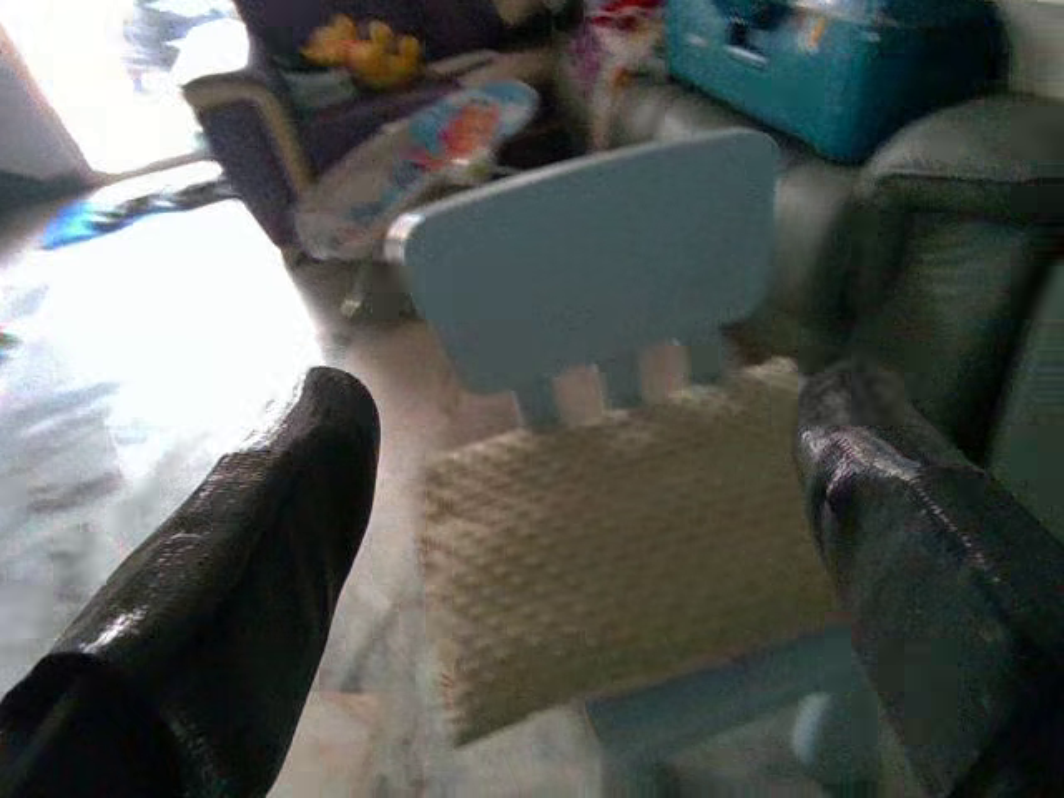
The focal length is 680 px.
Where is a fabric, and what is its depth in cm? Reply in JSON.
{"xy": [622, 552], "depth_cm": 54.0}
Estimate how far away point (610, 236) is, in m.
0.603
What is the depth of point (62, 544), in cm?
114.9
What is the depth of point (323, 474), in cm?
8.0
